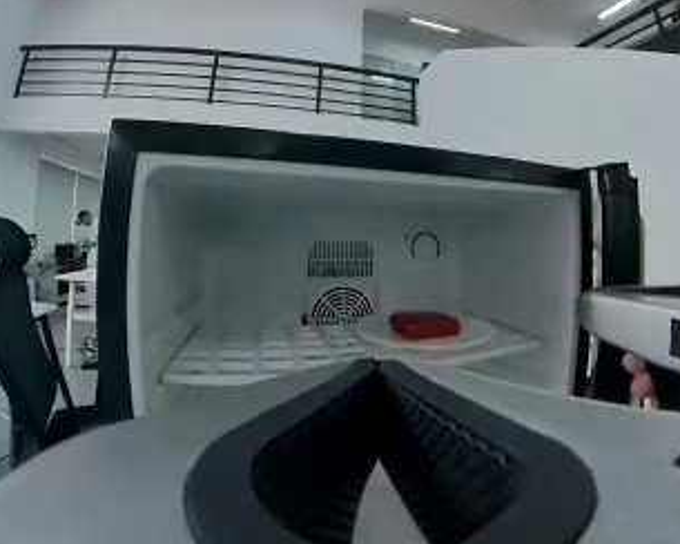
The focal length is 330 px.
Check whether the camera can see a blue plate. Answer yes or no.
No.
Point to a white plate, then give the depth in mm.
<476, 335>, 347 mm
